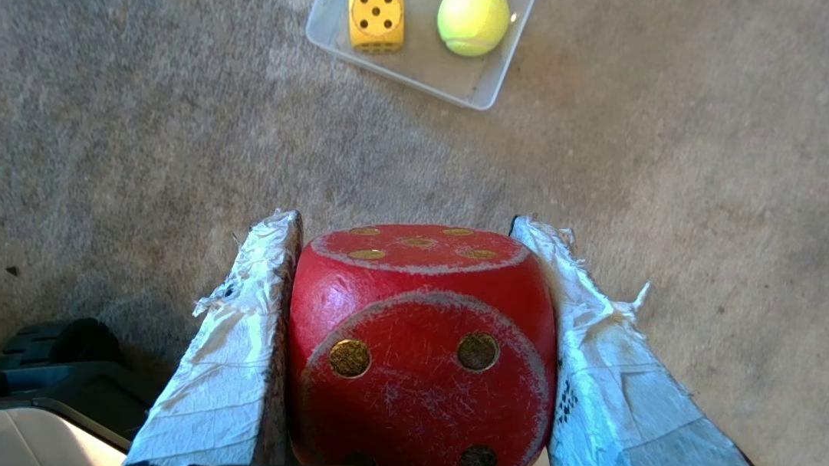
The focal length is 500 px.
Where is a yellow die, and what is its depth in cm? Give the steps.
Location: (389, 29)
Endpoints: (348, 19), (404, 17)
Span in pixels = √((404 - 348)² + (19 - 17)²) = 56 px
Actual span ≈ 5.2 cm
Depth = focal length × actual span / span in pixels = 500 × 5.2 / 56 = 46.4 cm
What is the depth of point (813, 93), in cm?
51.3
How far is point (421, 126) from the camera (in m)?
0.526
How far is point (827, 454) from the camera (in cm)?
58.7
